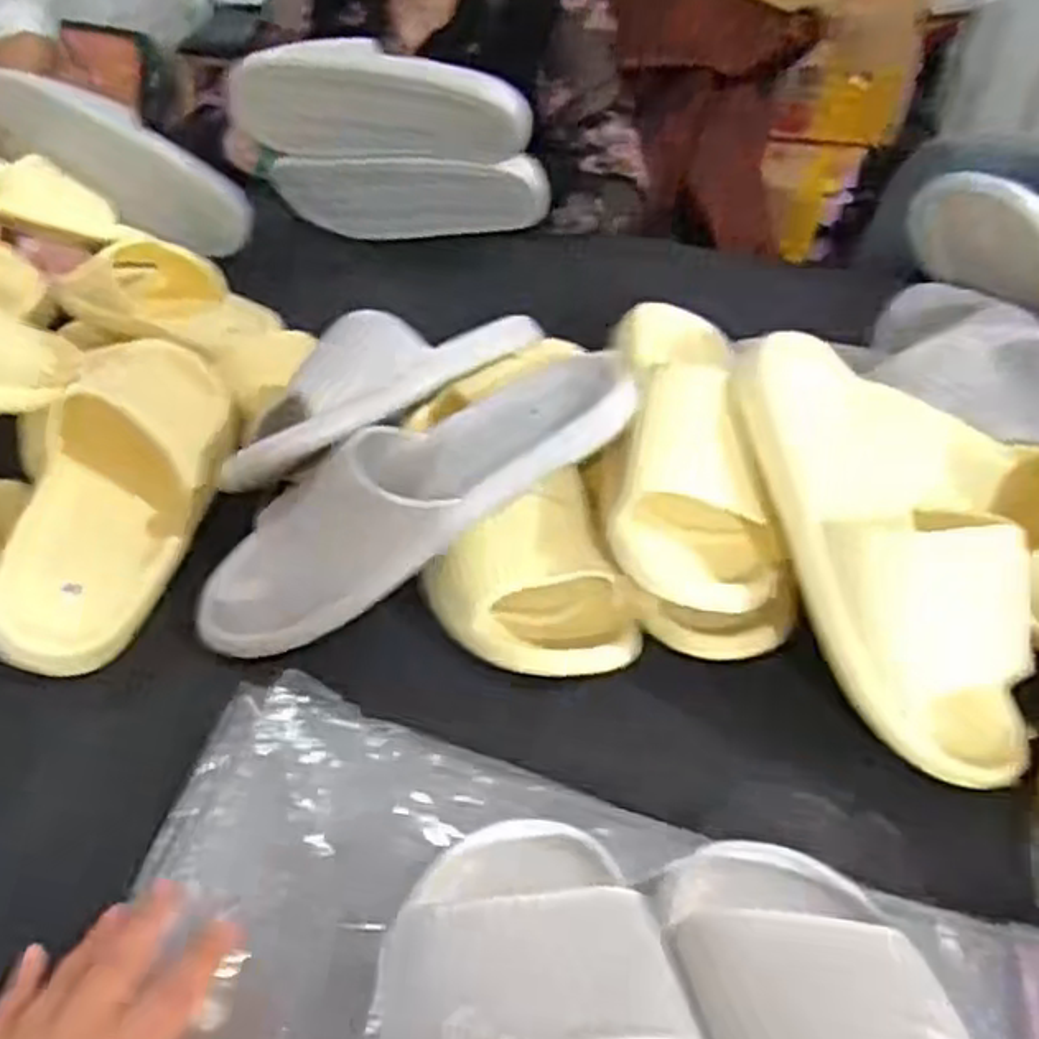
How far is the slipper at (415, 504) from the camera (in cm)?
58.5
